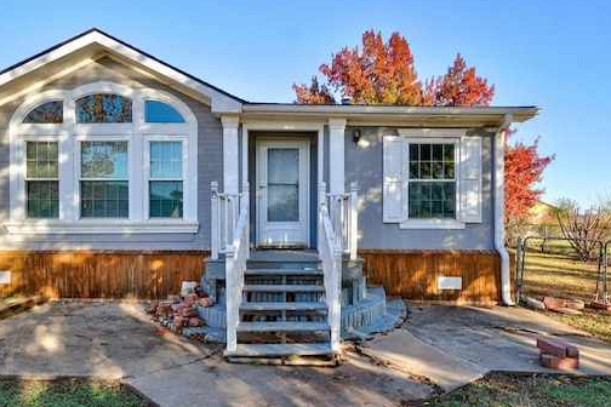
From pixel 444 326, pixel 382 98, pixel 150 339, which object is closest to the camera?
pixel 150 339

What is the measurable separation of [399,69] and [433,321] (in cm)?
1309

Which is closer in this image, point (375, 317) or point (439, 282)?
point (375, 317)

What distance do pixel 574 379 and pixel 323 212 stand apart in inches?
119

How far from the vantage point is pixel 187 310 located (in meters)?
4.82

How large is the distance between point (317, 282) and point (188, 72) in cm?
398

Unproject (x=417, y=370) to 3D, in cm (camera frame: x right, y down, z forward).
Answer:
(109, 163, 363)

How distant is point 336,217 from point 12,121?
573 centimetres

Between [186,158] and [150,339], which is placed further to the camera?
[186,158]

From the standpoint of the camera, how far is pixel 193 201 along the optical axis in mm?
6099

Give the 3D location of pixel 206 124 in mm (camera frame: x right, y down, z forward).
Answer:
(-1707, -1369, 6125)

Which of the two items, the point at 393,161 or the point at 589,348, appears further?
the point at 393,161

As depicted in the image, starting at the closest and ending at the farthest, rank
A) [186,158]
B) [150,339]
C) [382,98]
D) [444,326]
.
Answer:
[150,339], [444,326], [186,158], [382,98]

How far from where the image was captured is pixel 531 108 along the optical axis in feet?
20.2

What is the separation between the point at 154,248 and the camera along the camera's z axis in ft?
19.9

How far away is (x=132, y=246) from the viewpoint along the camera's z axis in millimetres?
6072

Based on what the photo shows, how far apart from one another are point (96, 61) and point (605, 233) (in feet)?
51.1

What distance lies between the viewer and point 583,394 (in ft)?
10.7

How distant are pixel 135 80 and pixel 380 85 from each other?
1202cm

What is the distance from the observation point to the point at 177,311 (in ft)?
15.9

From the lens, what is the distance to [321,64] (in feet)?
56.0

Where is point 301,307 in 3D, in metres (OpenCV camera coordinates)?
(-0.06, 1.21, 4.25)

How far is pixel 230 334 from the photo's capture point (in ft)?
12.4
